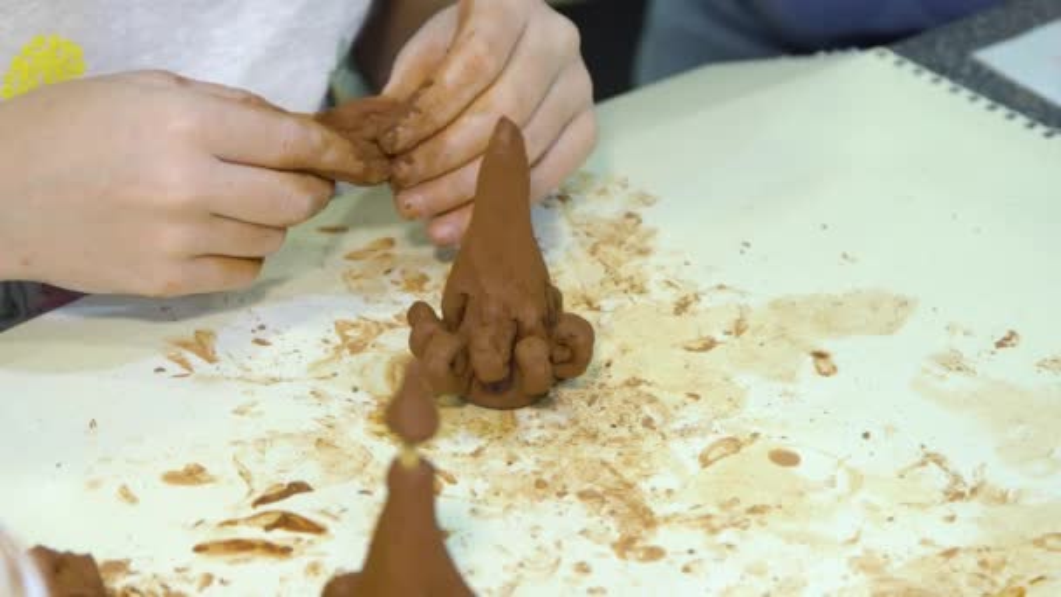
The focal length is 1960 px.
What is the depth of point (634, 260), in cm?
74.9
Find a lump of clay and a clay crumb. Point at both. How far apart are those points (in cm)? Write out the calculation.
Lump of clay: pixel (499, 297), depth ≈ 65.9 cm
Clay crumb: pixel (278, 522), depth ≈ 62.1 cm
Gap across the image ≈ 10.0 cm
Depth gap = 65.9 - 62.1 = 3.8 cm
Distance = √(gap across the image² + depth gap²) = √(10.0² + 3.8²) = 10.7 cm
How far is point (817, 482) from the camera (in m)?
0.640
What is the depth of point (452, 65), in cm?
70.4
